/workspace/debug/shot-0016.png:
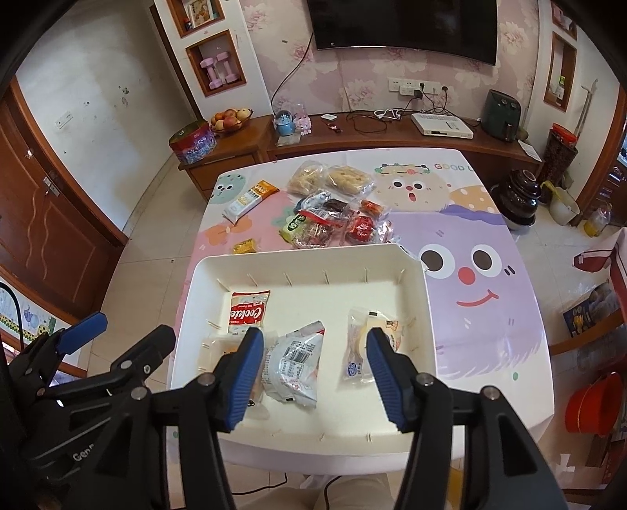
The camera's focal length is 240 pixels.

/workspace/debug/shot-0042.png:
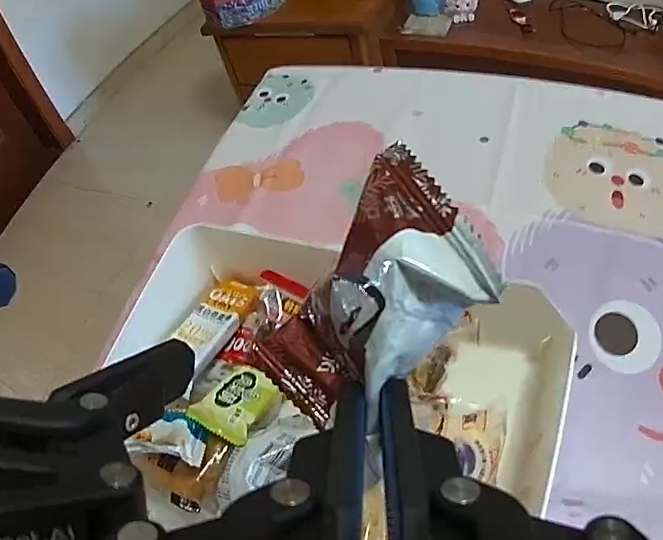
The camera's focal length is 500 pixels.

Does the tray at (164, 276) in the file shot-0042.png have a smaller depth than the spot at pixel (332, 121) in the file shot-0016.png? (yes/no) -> yes
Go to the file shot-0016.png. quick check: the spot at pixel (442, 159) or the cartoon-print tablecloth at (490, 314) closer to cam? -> cartoon-print tablecloth at (490, 314)
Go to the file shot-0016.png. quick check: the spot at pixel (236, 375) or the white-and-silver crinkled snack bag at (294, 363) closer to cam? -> spot at pixel (236, 375)
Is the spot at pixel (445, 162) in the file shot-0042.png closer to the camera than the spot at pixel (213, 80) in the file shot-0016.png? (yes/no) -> yes
